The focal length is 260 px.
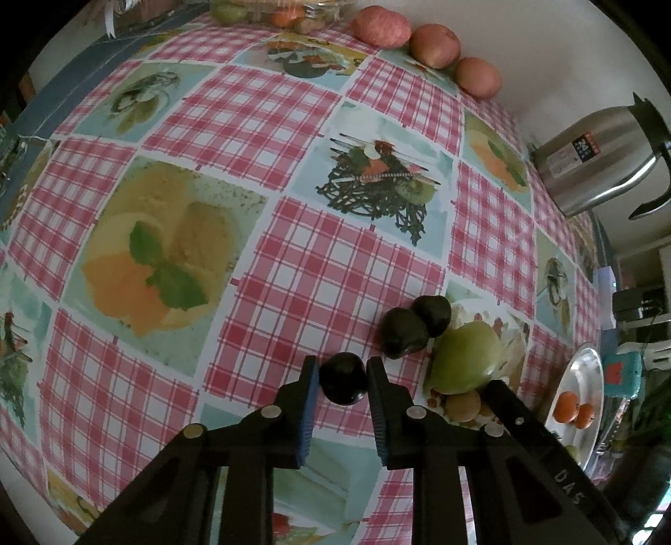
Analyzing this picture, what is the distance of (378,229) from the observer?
6.39 inches

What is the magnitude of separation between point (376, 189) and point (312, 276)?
79mm

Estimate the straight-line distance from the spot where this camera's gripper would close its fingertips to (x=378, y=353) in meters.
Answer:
0.030

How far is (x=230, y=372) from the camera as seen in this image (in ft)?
0.403

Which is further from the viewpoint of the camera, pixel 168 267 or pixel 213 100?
pixel 213 100

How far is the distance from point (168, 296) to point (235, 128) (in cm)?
12.5

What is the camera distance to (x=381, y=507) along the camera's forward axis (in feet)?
0.423

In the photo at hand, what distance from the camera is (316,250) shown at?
0.149m

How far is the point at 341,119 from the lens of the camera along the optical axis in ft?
0.566

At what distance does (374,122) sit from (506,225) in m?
0.157

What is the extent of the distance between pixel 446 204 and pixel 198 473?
0.220m

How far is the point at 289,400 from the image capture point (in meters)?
0.084

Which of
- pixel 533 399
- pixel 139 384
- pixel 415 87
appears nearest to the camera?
pixel 139 384

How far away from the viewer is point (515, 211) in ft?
0.715

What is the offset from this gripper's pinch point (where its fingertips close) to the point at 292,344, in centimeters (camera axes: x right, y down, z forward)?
(-2.5, -0.8, 0.5)

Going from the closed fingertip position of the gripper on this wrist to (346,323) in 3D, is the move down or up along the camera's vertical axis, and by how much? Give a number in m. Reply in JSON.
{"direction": "up", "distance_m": 0.019}

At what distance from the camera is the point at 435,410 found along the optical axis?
153 mm

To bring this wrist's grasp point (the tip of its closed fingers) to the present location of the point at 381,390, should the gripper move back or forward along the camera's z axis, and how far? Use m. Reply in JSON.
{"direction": "back", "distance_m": 0.041}

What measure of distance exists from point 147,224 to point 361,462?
19.5 centimetres

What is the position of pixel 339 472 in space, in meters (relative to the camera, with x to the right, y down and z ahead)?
(0.000, 0.106, 0.128)

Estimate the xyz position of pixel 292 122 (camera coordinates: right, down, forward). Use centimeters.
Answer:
(-3.6, -13.0, 16.0)

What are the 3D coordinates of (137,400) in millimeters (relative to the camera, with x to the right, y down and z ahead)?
(-113, 59, 102)

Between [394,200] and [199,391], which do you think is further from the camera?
[394,200]

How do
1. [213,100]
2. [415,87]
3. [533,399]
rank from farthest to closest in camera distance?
[415,87] > [533,399] > [213,100]

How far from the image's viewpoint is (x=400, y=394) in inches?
3.43

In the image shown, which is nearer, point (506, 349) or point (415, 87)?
point (506, 349)

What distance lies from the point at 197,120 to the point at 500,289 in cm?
28.0
